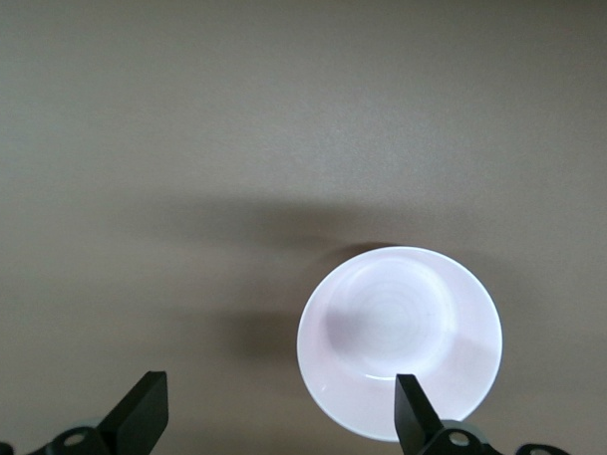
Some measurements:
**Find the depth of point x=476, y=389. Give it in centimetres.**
Approximately 22.9 centimetres.

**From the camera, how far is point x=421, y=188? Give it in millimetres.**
The camera is 247 millimetres from point x=421, y=188.

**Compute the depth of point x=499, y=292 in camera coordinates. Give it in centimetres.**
That's 25.2 centimetres.

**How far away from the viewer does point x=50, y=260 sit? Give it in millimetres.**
Around 267 millimetres.

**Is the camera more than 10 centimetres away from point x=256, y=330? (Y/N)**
Y

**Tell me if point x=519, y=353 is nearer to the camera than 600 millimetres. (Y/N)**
Y

